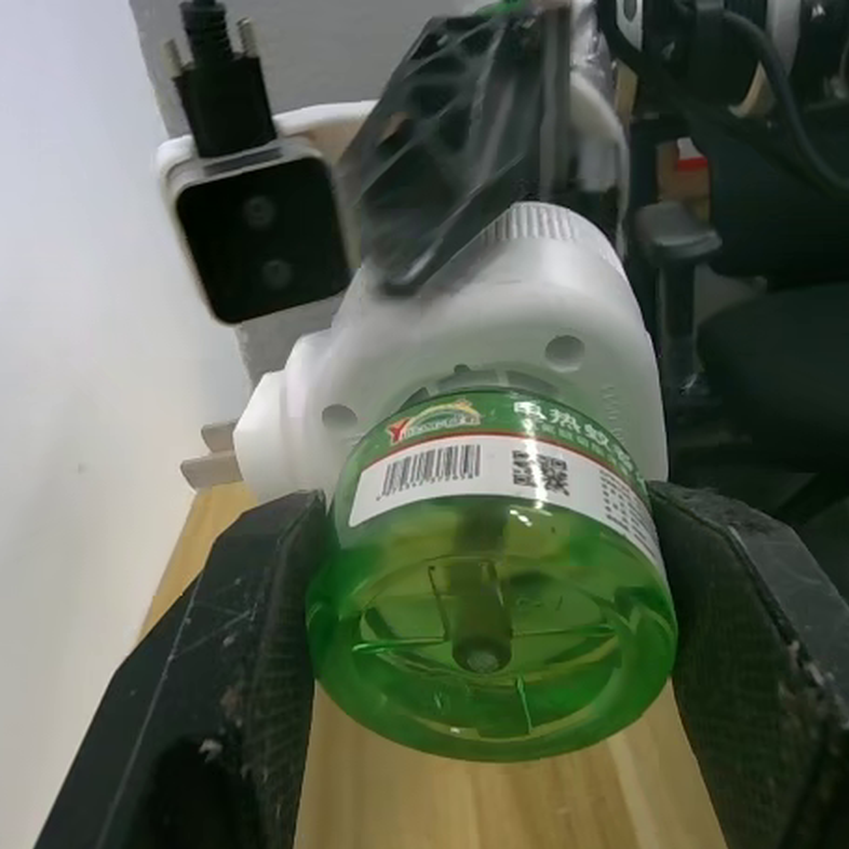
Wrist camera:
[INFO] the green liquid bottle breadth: 3.7cm
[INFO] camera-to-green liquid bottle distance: 8.0cm
